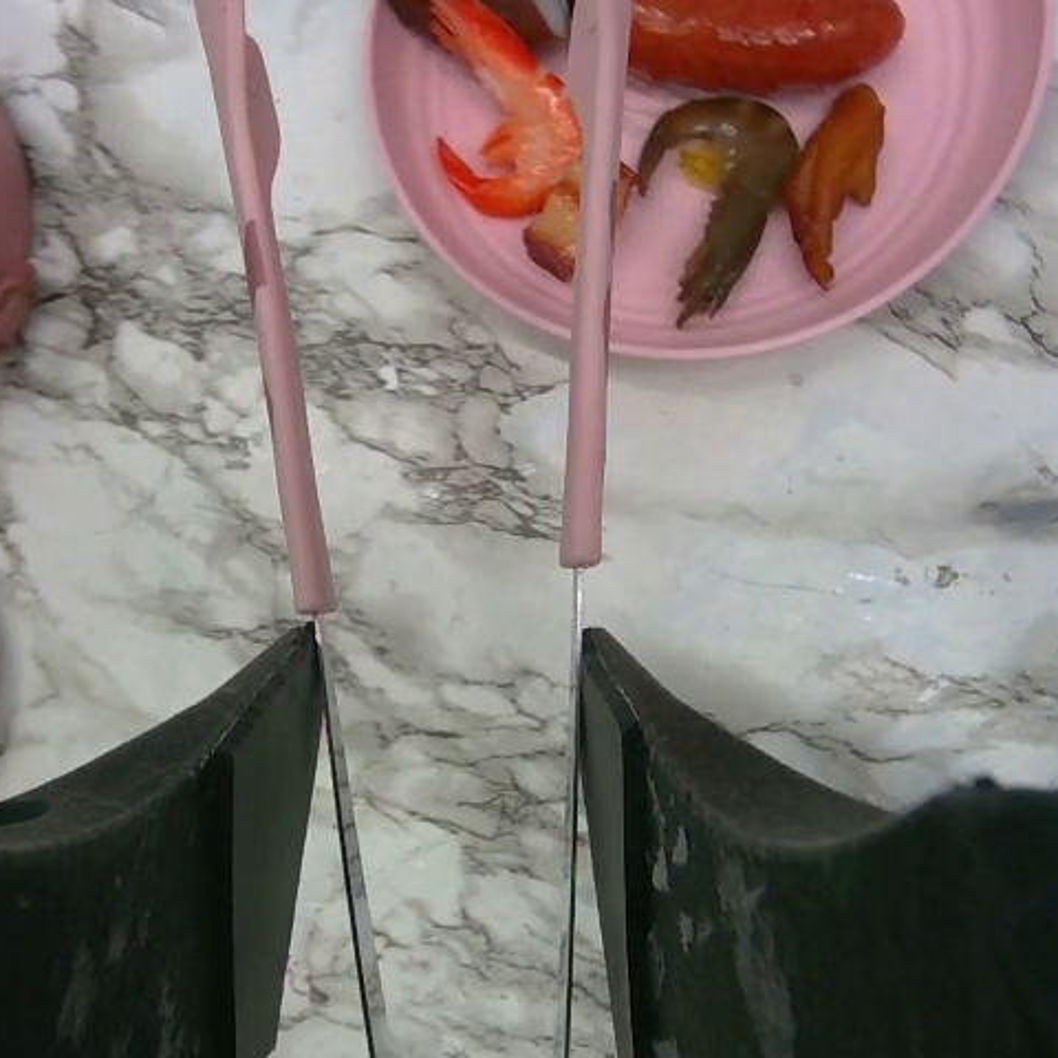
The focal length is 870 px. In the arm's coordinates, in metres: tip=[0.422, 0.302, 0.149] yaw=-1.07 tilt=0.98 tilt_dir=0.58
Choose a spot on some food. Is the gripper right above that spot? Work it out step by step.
Food: at (838, 166)
Spot straight below the gripper: (527, 638)
Gap right in the image ≈ 0.097 m
Gap up in the image ≈ 0.135 m
Image right, in the arm's axes = (cos(yaw), sin(yaw)) = (cos(-1.07), sin(-1.07)) = (0.480, -0.877)
Image up, in the arm's axes = (-sin(yaw), cos(yaw)) = (0.877, 0.480)
Move = gap right × image right + gap up × image up = 0.097 × (0.480, -0.877) + 0.135 × (0.877, 0.480) = (0.165, -0.020) m
New position = tip + move = (0.422, 0.302) + (0.165, -0.020) = (0.587, 0.282) m
Length of the move = √(0.165² + (-0.020)²) = 0.166 m
Lined up (within 0.02 m)? 0.166 ≥ 0.02, so no
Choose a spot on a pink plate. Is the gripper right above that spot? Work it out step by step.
Pink plate: at (964, 78)
Spot straight below the gripper: (527, 638)
Gap right in the image ≈ 0.137 m
Gap up in the image ≈ 0.165 m
Image right, in the arm's axes = (cos(yaw), sin(yaw)) = (cos(-1.07), sin(-1.07)) = (0.480, -0.877)
Image up, in the arm's axes = (-sin(yaw), cos(yaw)) = (0.877, 0.480)
Move = gap right × image right + gap up × image up = 0.137 × (0.480, -0.877) + 0.165 × (0.877, 0.480) = (0.210, -0.041) m
New position = tip + move = (0.422, 0.302) + (0.210, -0.041) = (0.632, 0.261) m
Length of the move = √(0.210² + (-0.041)²) = 0.214 m
Lined up (within 0.02 m)? 0.214 ≥ 0.02, so no
